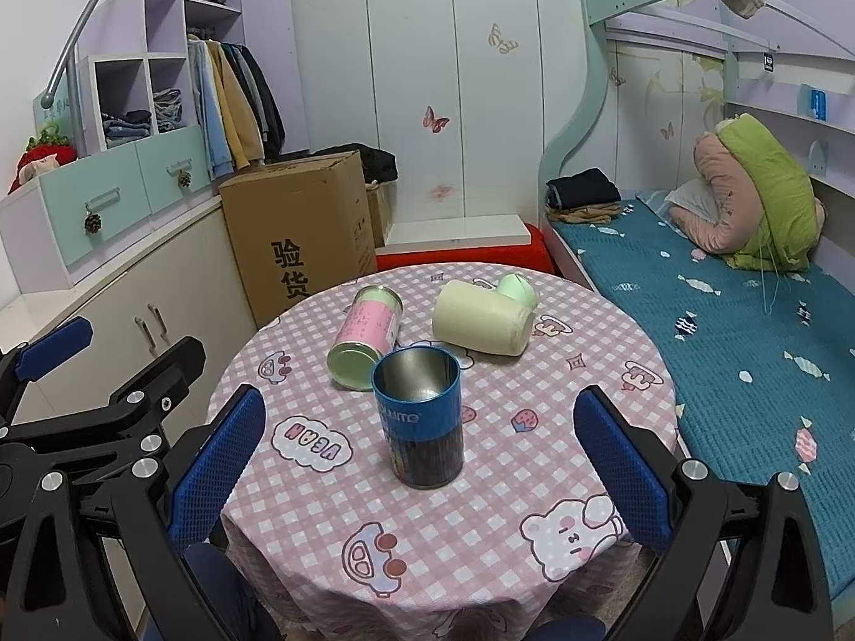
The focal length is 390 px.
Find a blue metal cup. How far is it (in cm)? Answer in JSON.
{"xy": [419, 417], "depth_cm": 25.4}
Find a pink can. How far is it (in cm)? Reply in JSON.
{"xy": [367, 336], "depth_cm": 40.8}
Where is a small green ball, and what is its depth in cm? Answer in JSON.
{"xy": [515, 288], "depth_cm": 48.0}
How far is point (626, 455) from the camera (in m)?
0.074
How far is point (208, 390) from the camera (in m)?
1.064
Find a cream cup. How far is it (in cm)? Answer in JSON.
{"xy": [483, 317], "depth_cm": 42.3}
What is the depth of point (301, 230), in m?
1.194
